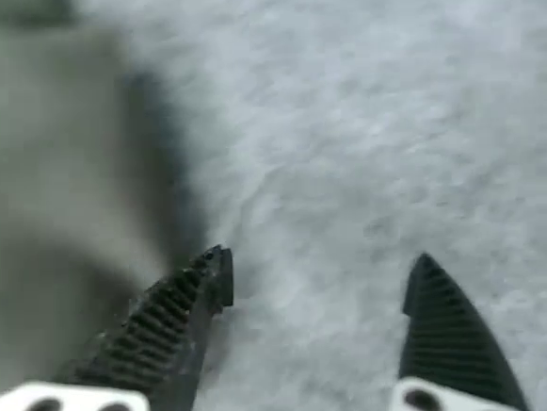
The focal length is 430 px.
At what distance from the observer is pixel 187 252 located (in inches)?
5.65

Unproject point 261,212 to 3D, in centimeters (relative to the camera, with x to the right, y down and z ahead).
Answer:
(-0.4, 0.2, 13.8)

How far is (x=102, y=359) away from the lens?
0.085 metres

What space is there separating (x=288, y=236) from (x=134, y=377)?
7.1 cm

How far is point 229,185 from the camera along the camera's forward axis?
135mm

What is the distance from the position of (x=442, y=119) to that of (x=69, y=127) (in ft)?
0.365

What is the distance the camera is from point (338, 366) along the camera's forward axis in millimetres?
158

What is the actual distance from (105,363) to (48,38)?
0.303 ft

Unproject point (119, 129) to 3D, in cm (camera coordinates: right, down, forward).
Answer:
(-4.7, -2.3, 12.9)

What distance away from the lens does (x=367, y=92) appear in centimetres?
12.5

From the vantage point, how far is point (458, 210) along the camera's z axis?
0.446 ft

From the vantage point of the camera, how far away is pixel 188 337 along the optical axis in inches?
3.77

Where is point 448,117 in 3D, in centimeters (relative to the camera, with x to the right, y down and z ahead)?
(5.1, -2.6, 12.6)

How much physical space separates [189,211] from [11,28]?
0.239 feet

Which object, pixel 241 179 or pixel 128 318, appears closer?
pixel 128 318

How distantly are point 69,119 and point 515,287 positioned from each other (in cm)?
15.2

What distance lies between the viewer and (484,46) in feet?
0.394

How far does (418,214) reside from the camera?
0.137 meters

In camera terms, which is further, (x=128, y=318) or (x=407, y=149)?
(x=407, y=149)

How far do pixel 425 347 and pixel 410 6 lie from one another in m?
0.087
